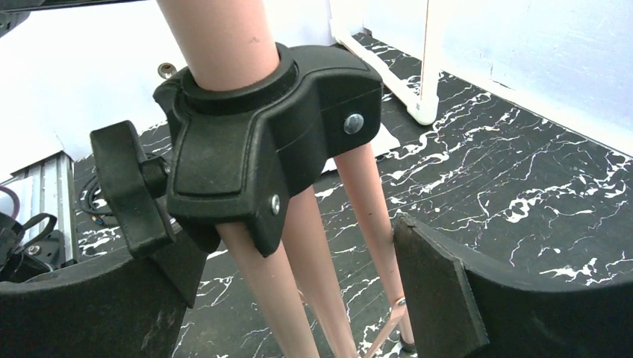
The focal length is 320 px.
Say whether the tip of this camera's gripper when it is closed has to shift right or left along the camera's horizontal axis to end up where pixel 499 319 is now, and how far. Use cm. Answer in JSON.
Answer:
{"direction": "right", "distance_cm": 4.4}

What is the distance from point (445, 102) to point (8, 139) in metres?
0.786

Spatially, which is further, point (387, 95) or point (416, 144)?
point (387, 95)

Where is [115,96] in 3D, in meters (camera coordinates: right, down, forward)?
(-0.391, -0.167, 0.622)

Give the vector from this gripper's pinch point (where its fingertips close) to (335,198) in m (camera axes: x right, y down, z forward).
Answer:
(0.034, 0.005, 0.314)

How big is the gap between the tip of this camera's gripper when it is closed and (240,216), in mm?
72

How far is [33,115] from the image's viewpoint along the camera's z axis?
57.5 cm

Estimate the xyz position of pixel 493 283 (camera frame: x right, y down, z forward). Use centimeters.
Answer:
(3.7, 2.1, 6.8)

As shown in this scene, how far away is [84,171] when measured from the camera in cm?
59.8

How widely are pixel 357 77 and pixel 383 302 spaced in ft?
1.011

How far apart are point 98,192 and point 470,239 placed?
0.586m

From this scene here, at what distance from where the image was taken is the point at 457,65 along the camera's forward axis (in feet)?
2.045

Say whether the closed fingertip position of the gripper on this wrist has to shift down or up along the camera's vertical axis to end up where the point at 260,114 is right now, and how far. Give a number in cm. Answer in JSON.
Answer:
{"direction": "up", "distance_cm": 3.6}

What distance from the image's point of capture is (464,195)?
0.432 metres

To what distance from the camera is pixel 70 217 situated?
525 mm

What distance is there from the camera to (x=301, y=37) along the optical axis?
29.84 inches

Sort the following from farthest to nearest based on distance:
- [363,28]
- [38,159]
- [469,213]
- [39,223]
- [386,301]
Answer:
1. [363,28]
2. [38,159]
3. [39,223]
4. [469,213]
5. [386,301]

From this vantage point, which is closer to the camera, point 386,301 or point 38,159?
point 386,301

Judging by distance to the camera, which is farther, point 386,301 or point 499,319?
point 386,301

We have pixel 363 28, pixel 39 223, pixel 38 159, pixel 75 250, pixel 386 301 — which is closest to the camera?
pixel 386 301

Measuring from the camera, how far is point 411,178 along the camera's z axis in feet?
1.530

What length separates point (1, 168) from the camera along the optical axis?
0.599 metres

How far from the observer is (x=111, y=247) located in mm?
467

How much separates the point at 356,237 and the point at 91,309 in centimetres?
36.1

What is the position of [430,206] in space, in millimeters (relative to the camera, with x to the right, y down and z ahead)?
(150, 33, 429)

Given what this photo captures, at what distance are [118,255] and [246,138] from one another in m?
0.051

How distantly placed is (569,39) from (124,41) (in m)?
0.719
